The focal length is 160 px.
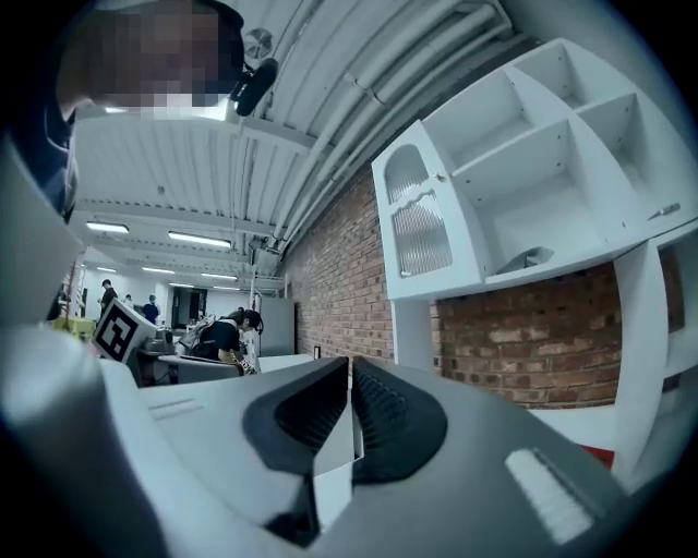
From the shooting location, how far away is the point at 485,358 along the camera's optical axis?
1.613 feet

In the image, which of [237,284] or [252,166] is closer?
[252,166]

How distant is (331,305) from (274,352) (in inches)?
50.03

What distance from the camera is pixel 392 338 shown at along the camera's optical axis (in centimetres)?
91.3

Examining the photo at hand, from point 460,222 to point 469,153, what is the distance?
0.503 meters

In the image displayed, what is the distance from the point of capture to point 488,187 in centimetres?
40.7

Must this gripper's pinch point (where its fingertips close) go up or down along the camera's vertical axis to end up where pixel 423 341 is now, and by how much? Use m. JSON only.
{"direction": "down", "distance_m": 0.215}

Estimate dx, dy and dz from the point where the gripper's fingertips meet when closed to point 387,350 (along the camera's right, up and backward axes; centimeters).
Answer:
(23.6, -40.4, -82.1)

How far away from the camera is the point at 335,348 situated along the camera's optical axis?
4.684 feet

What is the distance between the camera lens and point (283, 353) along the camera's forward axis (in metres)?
2.112

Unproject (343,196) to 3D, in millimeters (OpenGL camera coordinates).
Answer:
(-73, 823, -1614)

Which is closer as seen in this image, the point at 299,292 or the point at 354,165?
the point at 354,165

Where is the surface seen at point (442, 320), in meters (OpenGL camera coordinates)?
(0.422, -0.210, -0.677)

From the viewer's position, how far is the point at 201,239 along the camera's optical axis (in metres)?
2.361

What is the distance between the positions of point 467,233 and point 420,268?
164 millimetres

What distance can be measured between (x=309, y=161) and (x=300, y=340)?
2.218m

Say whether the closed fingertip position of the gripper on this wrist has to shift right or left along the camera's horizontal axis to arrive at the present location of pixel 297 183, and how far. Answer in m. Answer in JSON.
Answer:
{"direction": "left", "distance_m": 0.533}

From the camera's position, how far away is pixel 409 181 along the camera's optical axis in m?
0.523

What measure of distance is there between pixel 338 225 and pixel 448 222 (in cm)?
133.2

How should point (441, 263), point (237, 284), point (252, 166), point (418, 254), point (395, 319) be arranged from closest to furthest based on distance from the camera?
point (441, 263)
point (418, 254)
point (395, 319)
point (252, 166)
point (237, 284)

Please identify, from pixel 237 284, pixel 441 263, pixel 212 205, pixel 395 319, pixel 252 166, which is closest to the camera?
pixel 441 263

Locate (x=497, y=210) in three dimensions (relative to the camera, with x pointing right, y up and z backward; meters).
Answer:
(0.539, 0.235, -0.453)

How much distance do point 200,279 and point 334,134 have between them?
514.7 centimetres

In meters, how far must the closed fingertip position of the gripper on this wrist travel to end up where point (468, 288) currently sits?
0.426

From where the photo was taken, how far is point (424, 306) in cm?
65.2

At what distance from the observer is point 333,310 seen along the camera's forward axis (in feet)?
5.004

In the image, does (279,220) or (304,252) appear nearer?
(279,220)
